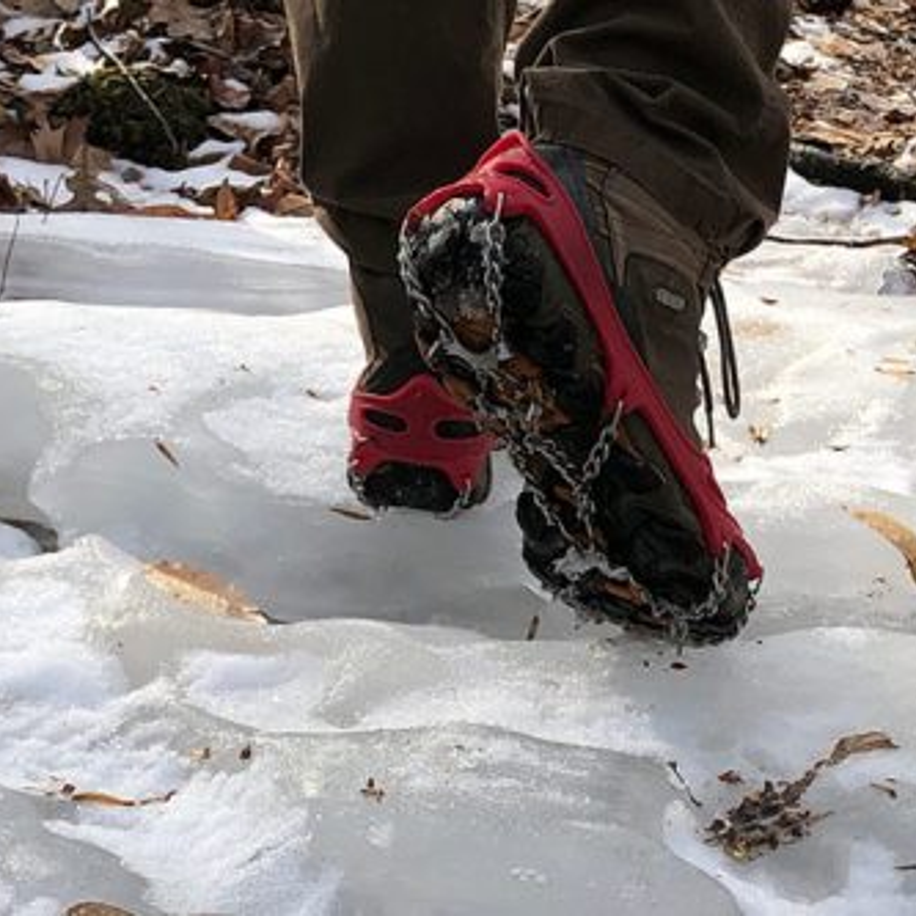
Prompt: How far into the scene is the green moss at [138, 116], counting from the camera? Answer in a sentence.
Response: From where the picture was taken, the green moss at [138, 116] is about 2.54 m away.

Prompt: Would you mind estimating how wide the leaf litter at [782, 804] is? Answer in a sentence.
Response: The real-world width of the leaf litter at [782, 804] is close to 0.04 m.

Prompt: Looking at the picture, what's the actual width of the hiking boot at [587, 383]? Answer in a sentence.
Response: The width of the hiking boot at [587, 383] is 0.13 m.

Prompt: Can u tell how long the green moss at [138, 116] is
Answer in a sentence.
Response: Physically, the green moss at [138, 116] is about 0.16 m in length.

